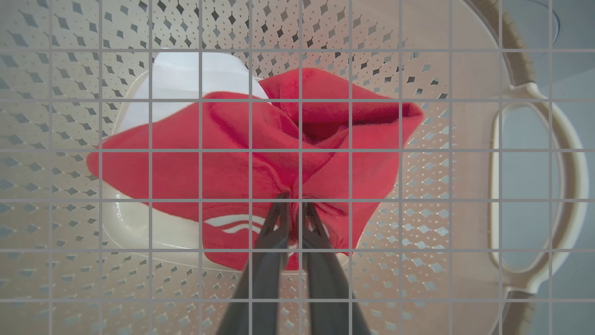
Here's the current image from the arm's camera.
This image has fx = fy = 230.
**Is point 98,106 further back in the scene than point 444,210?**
Yep.

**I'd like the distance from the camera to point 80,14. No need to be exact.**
0.14 meters.

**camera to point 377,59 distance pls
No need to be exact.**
0.17 meters.

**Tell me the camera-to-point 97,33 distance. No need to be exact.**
0.16 meters.

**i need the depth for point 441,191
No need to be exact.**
0.15 meters.

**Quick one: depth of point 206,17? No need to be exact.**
0.16 meters.

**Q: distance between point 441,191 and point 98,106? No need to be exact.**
0.28 meters.

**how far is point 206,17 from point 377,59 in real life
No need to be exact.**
0.13 meters.

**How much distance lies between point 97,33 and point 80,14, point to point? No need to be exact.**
0.02 meters.

